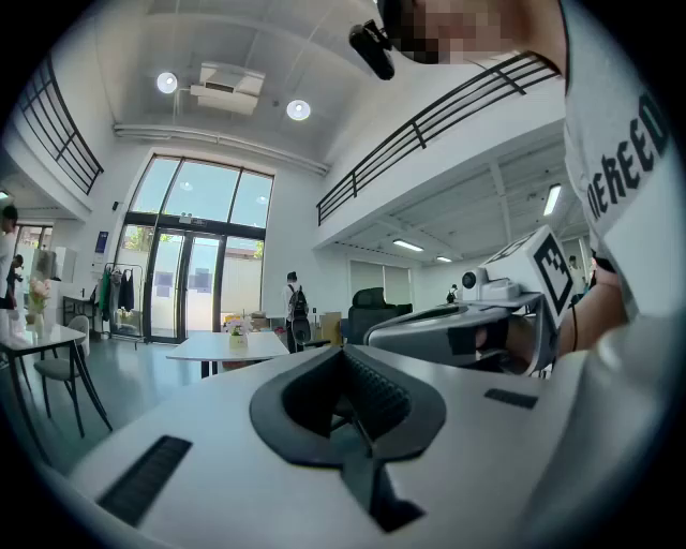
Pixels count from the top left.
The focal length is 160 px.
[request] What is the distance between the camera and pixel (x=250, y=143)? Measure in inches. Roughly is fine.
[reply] 114 in, roughly.
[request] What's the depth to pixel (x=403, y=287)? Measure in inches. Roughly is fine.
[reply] Roughly 225 in.
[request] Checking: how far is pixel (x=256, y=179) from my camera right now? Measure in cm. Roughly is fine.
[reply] Around 367 cm.
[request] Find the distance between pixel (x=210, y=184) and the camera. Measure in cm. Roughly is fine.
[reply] Around 299 cm.
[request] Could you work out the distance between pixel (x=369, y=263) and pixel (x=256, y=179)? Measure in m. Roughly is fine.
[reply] Approximately 4.02 m.
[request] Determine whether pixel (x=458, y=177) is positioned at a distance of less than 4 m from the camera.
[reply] yep
